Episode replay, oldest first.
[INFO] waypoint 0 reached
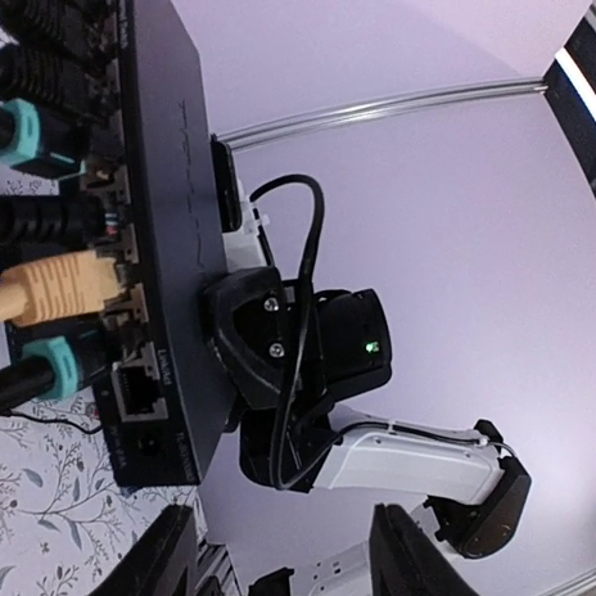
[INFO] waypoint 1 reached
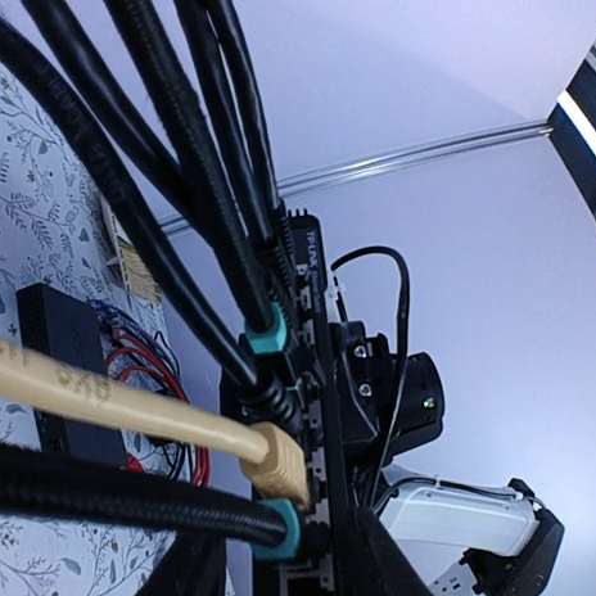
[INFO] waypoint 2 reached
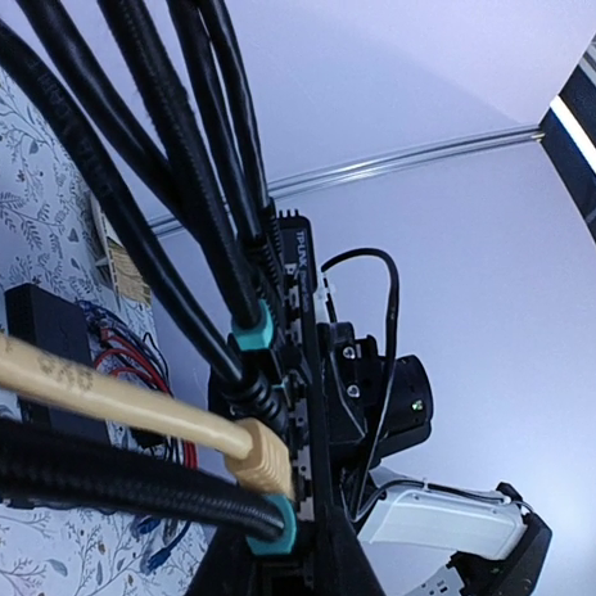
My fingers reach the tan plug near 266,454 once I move 3 mm to the left, 27 mm up and 3 mm back.
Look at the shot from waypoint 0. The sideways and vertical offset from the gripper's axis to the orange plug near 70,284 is 42 mm to the left and 56 mm up.
